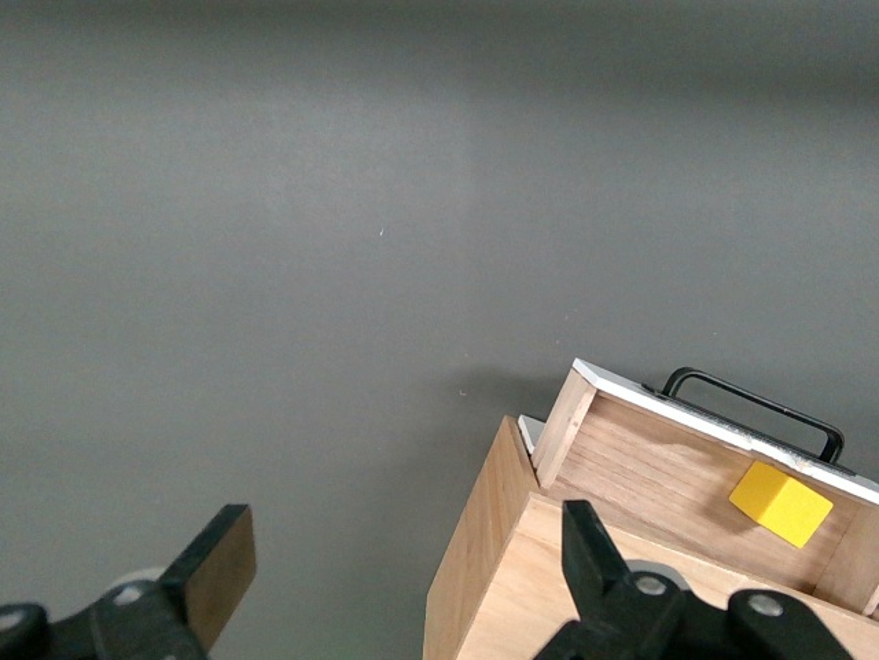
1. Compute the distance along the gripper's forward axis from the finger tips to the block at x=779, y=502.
28.7 cm
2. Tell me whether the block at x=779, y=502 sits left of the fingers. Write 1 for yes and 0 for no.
0
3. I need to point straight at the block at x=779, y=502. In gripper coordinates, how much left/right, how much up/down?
30.2 cm right, 10.8 cm down
